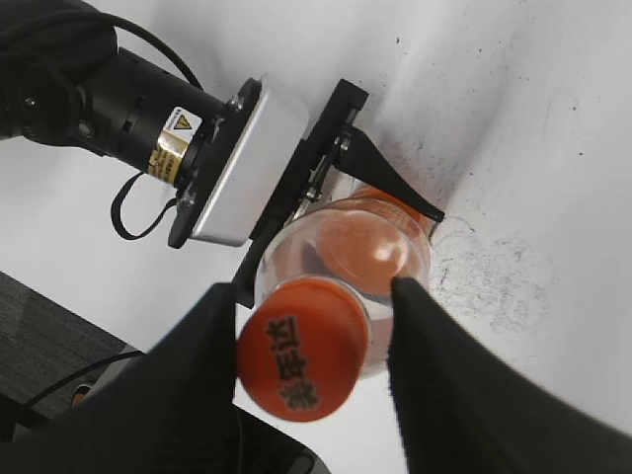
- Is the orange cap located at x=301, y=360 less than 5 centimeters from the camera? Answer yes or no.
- No
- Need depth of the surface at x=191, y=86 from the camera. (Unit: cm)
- About 25.2 centimeters
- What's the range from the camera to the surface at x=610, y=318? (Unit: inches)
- About 12.0 inches
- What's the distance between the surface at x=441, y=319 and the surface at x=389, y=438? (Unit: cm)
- About 29.2 centimeters
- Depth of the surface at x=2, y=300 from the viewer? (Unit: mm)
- About 1344 millimeters
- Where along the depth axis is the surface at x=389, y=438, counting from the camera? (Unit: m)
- About 0.352 meters
